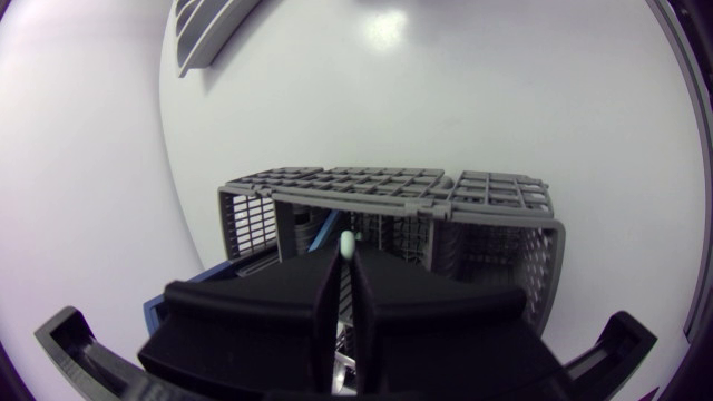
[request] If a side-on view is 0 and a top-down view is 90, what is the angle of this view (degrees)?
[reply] 57
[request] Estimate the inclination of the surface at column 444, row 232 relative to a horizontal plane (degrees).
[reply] 71
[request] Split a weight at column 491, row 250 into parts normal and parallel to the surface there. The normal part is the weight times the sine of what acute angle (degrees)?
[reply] 86
